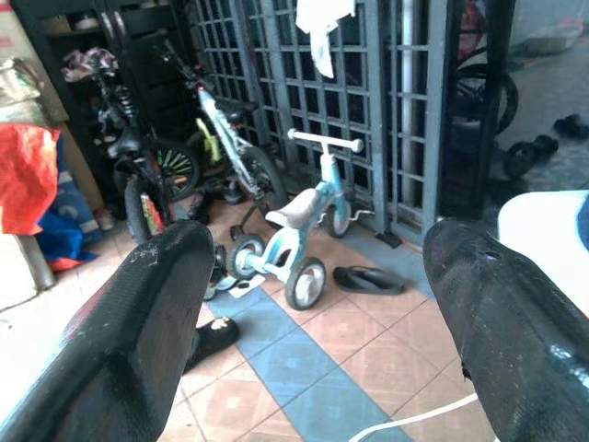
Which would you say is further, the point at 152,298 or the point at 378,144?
the point at 378,144

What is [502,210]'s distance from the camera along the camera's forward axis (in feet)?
1.611

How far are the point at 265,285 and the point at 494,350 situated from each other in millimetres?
1304

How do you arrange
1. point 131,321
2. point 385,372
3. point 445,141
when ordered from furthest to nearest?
1. point 445,141
2. point 385,372
3. point 131,321

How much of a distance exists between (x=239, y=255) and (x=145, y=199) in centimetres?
39.0

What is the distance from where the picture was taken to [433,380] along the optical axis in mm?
959

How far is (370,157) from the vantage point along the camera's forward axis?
1368mm

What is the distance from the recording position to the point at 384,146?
50.92 inches

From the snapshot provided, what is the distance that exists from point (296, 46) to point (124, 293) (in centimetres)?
155.0

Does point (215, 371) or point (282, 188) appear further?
point (282, 188)

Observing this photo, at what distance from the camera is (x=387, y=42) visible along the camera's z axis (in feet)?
3.742

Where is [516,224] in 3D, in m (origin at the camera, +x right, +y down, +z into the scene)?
(0.270, 0.007, 0.465)

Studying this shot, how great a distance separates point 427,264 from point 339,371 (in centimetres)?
101.4

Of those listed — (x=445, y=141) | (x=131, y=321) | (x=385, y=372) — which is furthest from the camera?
(x=445, y=141)

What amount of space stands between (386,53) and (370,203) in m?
0.546

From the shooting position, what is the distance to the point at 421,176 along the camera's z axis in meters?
1.261

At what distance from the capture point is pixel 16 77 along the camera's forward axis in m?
1.469

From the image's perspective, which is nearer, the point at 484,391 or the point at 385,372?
the point at 484,391

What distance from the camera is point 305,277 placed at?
118.0 cm

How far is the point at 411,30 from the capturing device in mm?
1076

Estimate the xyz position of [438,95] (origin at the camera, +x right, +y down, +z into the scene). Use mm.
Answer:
(394, -349, 1061)

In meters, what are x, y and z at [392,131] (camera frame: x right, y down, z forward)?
(0.314, -0.295, 1.264)

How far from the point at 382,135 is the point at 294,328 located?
0.698 meters
